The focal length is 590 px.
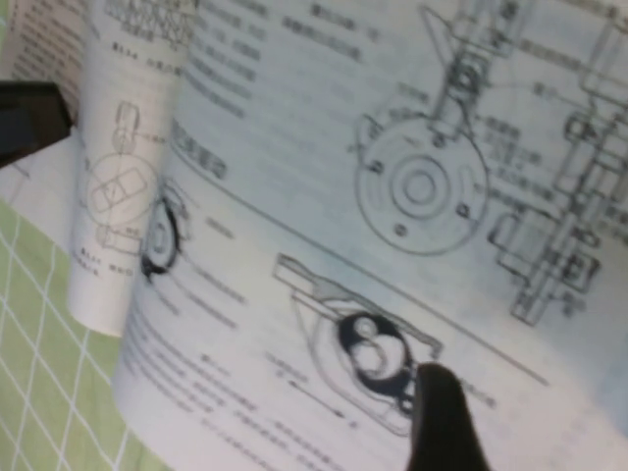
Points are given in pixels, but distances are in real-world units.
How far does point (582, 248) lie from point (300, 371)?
8.4 cm

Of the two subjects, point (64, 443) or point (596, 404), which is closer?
point (596, 404)

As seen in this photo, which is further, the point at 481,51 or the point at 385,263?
the point at 385,263

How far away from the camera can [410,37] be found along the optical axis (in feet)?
0.448

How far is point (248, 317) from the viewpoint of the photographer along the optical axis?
17.7 centimetres

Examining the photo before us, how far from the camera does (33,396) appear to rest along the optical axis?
37.5 cm

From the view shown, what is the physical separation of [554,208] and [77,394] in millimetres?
288

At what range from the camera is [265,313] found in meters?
0.173

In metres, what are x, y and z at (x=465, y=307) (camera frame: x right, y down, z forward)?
(0.035, 0.014, 0.137)

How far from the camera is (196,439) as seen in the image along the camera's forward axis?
199 mm

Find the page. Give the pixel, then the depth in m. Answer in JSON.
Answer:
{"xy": [393, 147], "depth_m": 0.142}

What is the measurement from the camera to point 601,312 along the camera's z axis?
120mm

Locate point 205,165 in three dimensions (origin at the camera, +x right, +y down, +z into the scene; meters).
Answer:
(-0.032, -0.025, 0.179)

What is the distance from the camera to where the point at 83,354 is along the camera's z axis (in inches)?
12.59

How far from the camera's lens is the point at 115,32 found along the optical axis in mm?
206

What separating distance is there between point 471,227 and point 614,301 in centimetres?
3.2

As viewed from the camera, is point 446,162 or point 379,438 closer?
point 446,162

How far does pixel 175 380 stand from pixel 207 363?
0.060ft
